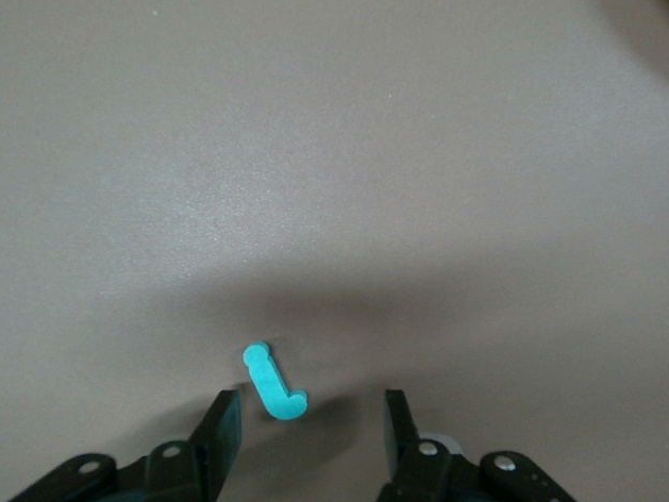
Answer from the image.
Prompt: What's the depth of the spot at (218,44) in this frame?
Response: Approx. 164 millimetres

Prompt: What's the depth of the spot at (413,462) in this frame?
Response: Approx. 107 millimetres

Prompt: What's the depth of the spot at (201,74) in this frame?
Response: Approx. 163 millimetres

Prompt: What's the depth of the spot at (536,372) in this frame?
Response: Approx. 177 millimetres

Prompt: What's the depth of the spot at (364,18) in this frame?
Response: Approx. 170 millimetres

